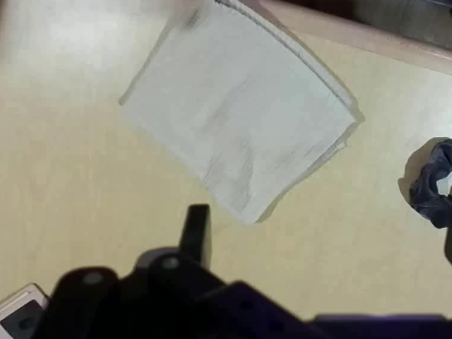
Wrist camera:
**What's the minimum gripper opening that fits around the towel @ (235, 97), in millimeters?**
231 mm

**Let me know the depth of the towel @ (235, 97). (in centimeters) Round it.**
50 cm

